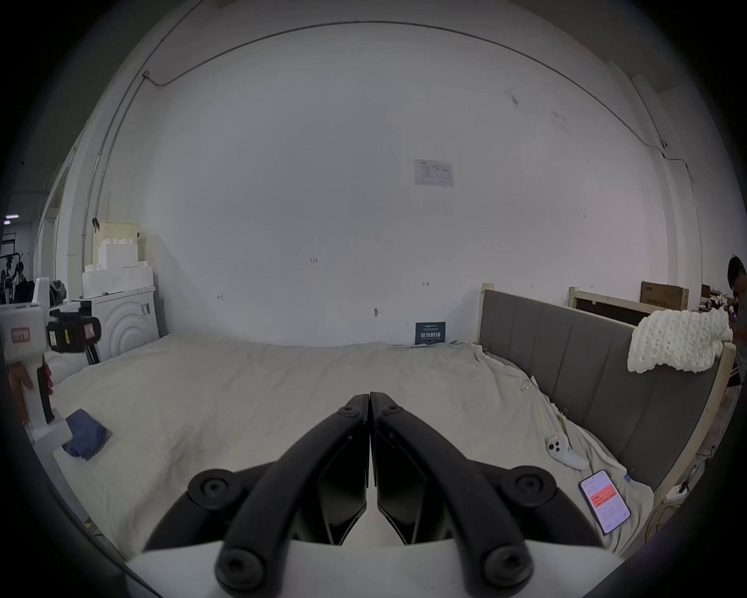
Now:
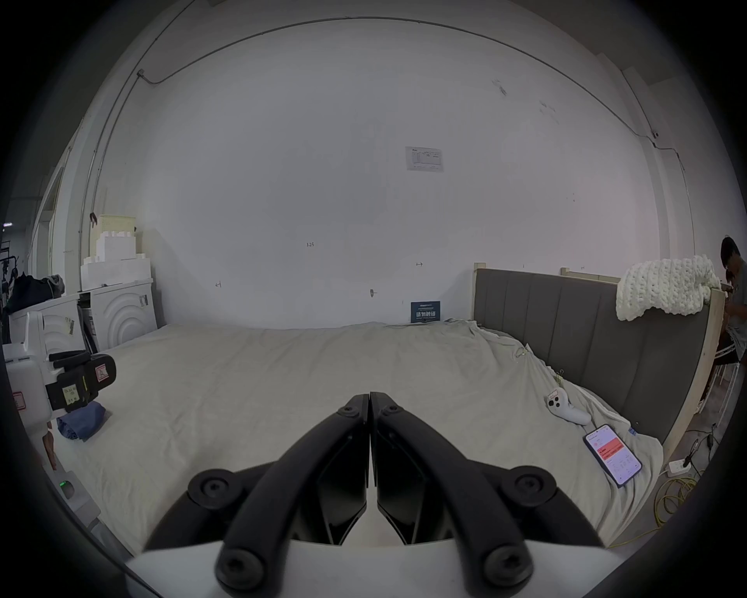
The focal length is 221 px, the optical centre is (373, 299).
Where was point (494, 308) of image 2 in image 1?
[501, 334]
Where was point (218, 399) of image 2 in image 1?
[217, 426]
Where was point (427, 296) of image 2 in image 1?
[433, 317]
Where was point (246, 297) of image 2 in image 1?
[248, 311]
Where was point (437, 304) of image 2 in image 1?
[442, 325]
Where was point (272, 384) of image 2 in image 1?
[271, 413]
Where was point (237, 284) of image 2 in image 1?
[239, 298]
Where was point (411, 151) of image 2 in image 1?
[420, 164]
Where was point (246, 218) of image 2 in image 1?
[249, 231]
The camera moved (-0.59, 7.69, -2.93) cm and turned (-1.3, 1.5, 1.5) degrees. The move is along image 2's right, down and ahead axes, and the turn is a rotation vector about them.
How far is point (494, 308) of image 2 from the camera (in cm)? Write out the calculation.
In image 1: (501, 334)
Lens distortion: too large to triangulate
Depth by eye ≈ 92.4 cm
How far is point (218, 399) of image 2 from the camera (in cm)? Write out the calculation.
In image 1: (217, 426)
Lens distortion: too large to triangulate
Depth by eye ≈ 46.8 cm
